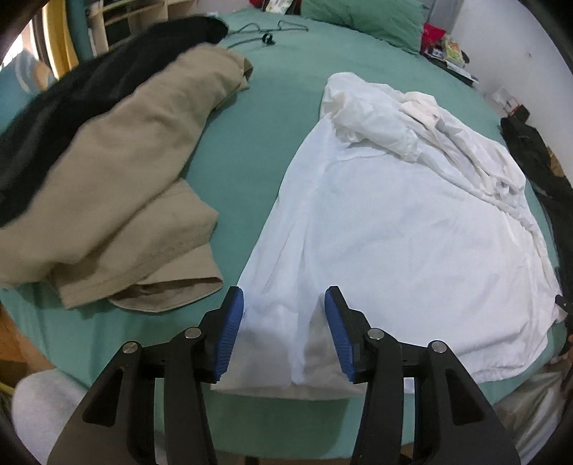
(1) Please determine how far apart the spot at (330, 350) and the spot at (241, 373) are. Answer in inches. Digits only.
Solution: 2.1
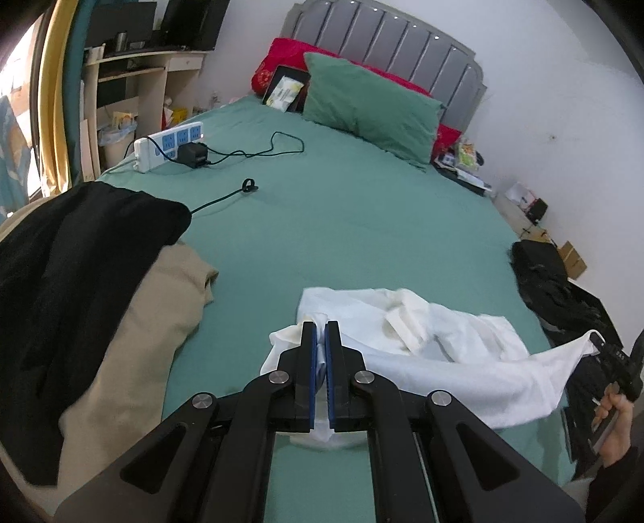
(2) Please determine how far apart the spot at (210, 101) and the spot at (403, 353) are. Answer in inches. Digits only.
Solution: 76.5
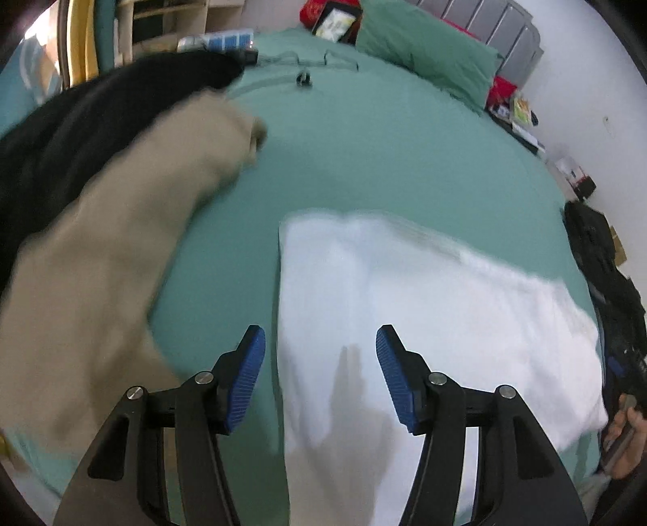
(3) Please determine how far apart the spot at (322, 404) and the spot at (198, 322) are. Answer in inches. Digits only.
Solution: 3.6
